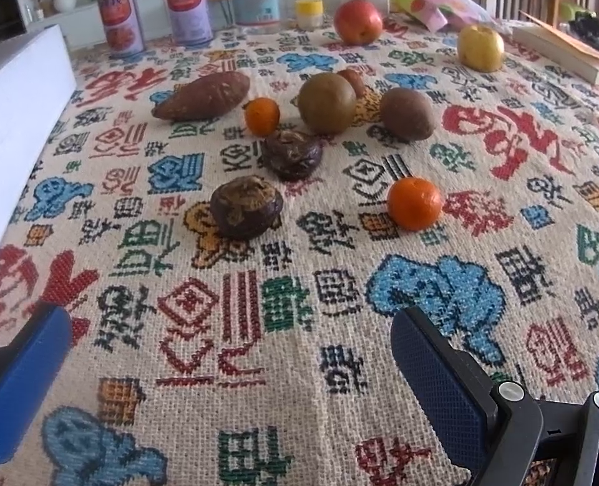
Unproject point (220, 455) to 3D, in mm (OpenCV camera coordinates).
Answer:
(-27, 86, 135)

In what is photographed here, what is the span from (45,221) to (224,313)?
16.4cm

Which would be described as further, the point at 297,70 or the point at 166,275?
the point at 297,70

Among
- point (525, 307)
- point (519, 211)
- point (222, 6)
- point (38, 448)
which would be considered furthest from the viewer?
point (222, 6)

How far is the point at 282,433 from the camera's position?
14.3 centimetres

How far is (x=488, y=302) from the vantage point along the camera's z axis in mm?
183

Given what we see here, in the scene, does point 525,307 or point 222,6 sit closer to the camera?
point 525,307

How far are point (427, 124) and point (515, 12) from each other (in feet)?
7.584

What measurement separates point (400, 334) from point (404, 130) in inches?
7.97

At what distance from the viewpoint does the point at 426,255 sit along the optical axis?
0.209m

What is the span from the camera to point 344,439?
0.140 m

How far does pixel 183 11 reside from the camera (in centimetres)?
48.4

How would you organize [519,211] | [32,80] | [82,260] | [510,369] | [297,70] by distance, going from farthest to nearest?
[297,70]
[32,80]
[519,211]
[82,260]
[510,369]

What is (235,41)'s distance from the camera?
1.721ft

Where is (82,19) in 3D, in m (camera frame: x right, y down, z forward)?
(-1.613, -1.707, 2.230)

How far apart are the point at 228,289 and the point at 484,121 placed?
28.0 centimetres

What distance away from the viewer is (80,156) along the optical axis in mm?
301

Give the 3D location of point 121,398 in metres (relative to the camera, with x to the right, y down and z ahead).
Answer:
(-0.076, 0.073, 0.151)

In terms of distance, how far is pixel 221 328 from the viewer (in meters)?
0.180

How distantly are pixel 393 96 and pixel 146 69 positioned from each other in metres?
0.358

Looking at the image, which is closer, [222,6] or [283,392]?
[283,392]

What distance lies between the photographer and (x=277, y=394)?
0.155 m

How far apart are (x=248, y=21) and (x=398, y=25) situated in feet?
0.838
